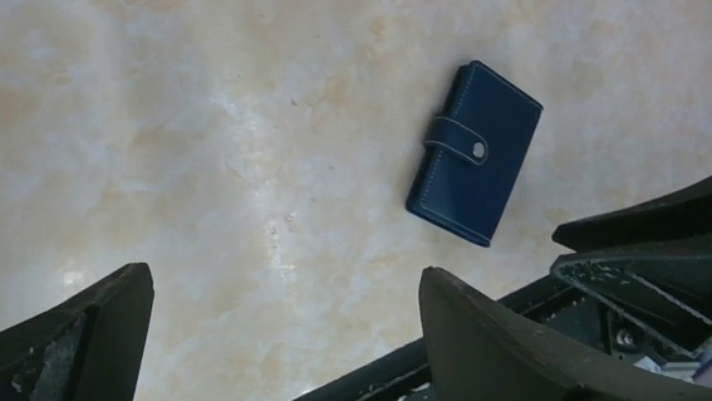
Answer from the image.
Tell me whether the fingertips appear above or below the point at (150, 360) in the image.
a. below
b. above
b. above

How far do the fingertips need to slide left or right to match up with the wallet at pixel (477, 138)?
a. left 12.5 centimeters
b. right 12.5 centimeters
b. right 12.5 centimeters

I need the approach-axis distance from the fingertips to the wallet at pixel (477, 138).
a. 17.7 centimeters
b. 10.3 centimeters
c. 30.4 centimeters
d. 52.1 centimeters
a. 17.7 centimeters

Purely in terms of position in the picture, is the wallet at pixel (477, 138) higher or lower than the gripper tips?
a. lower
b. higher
b. higher

